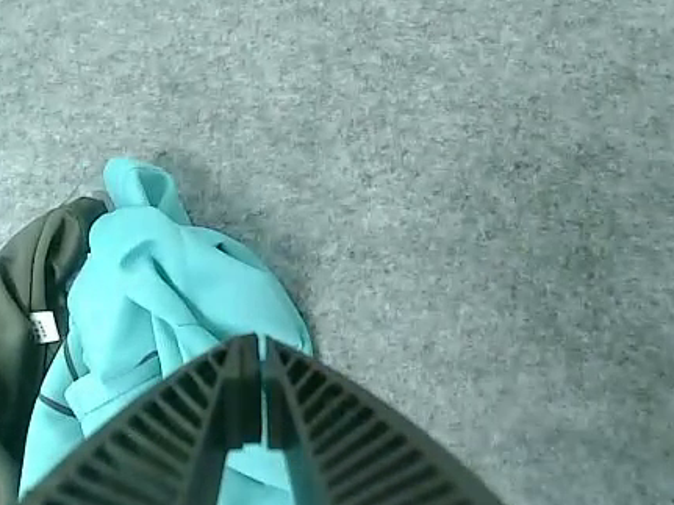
depth to the teal shirt located at <155, 299>: 0.28 m
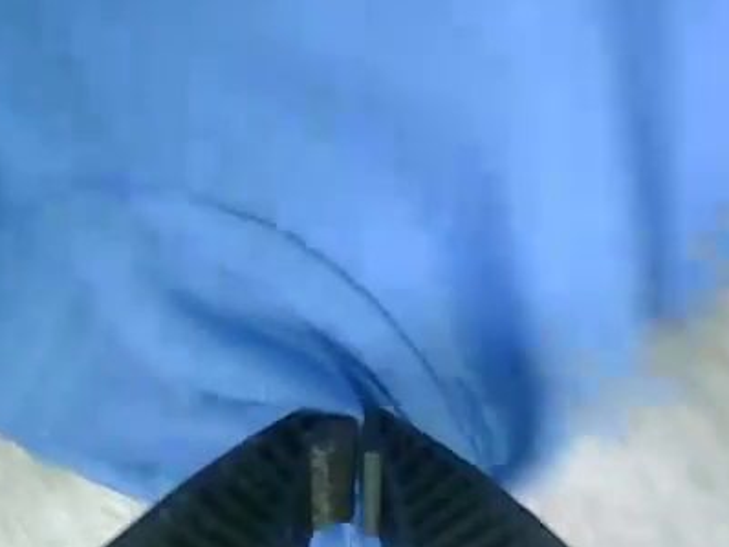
depth to the blue shirt located at <358, 178>: 0.13 m
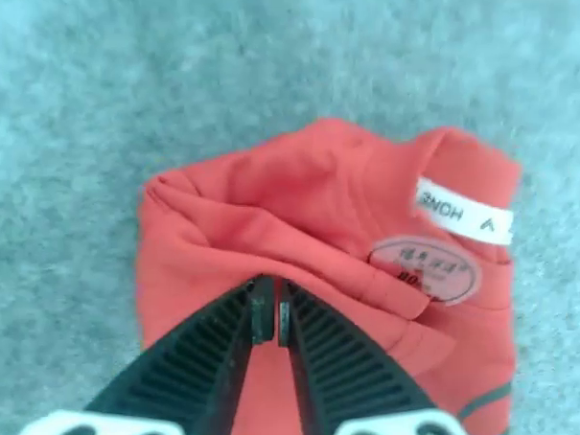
depth to point <286, 274>: 0.13 m
